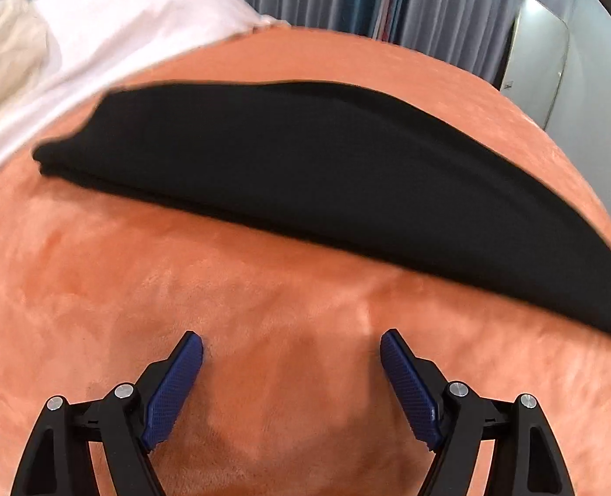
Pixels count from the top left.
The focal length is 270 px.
the spot at [461, 84] depth ... 65.4 cm
measured distance the spot at [182, 389] to the spot at [486, 139] ... 49.0 cm
lens-to-spot at [230, 325] distance ... 12.6 cm
the spot at [247, 397] vs the spot at [182, 389] closest ... The spot at [182, 389]
depth to the spot at [486, 139] ... 34.8 cm
the spot at [92, 208] z-depth ... 16.5 cm
the spot at [140, 231] / the spot at [92, 208] distance ... 6.2 cm
